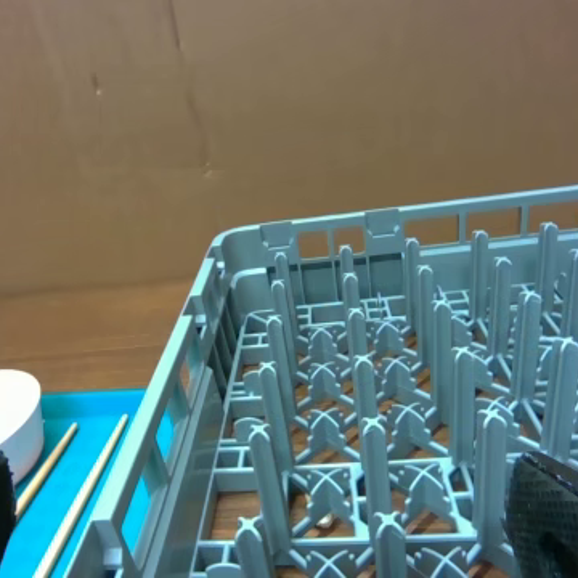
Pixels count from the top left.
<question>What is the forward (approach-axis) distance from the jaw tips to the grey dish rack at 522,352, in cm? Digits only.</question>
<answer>21.1</answer>
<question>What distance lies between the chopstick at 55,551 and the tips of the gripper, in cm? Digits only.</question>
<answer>26.9</answer>
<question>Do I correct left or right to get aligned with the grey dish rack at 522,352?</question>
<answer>right</answer>
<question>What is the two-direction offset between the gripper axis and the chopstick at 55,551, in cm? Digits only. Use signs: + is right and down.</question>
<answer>(-12.0, 19.7)</answer>
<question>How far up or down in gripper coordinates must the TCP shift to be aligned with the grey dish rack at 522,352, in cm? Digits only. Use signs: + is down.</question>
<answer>10.3</answer>
